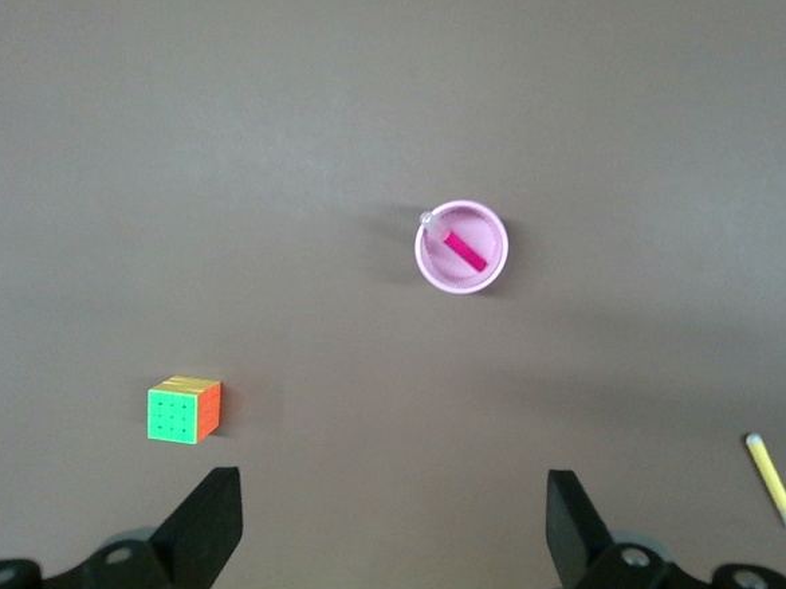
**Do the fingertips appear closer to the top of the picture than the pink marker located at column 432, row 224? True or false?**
false

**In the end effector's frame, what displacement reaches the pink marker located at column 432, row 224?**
16 mm to the right; 109 mm up; 338 mm forward

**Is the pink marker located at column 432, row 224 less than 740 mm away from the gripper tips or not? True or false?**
true

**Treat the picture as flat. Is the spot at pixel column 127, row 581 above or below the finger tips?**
below

